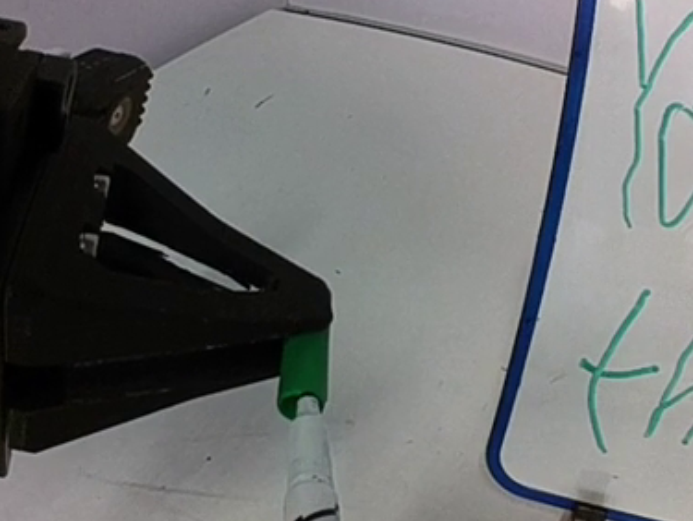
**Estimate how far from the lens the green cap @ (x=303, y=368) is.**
The green cap @ (x=303, y=368) sits 5.8 in from the camera.

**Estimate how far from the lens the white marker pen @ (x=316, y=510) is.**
The white marker pen @ (x=316, y=510) sits 3.7 in from the camera.

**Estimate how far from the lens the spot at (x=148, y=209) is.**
The spot at (x=148, y=209) sits 6.1 in from the camera.

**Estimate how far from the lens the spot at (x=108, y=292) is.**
The spot at (x=108, y=292) sits 4.6 in from the camera.

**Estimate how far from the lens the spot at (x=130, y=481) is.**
The spot at (x=130, y=481) sits 10.9 in from the camera.

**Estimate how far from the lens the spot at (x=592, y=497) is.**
The spot at (x=592, y=497) sits 9.1 in from the camera.

